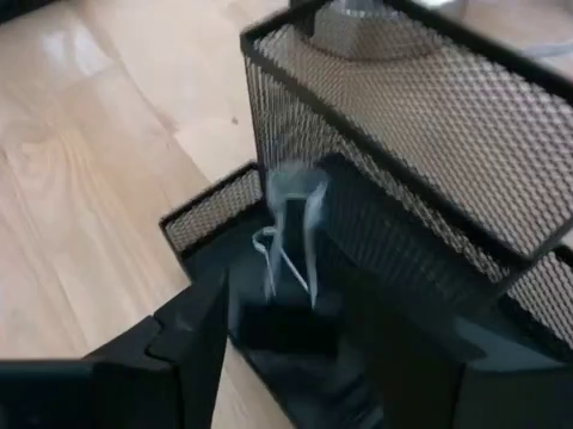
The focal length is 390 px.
**Question:** In a straight line, how far is the organizer near (x=470, y=150) from the fingertips? [mm] Reply in plain English.
**Answer:** That's about 163 mm.

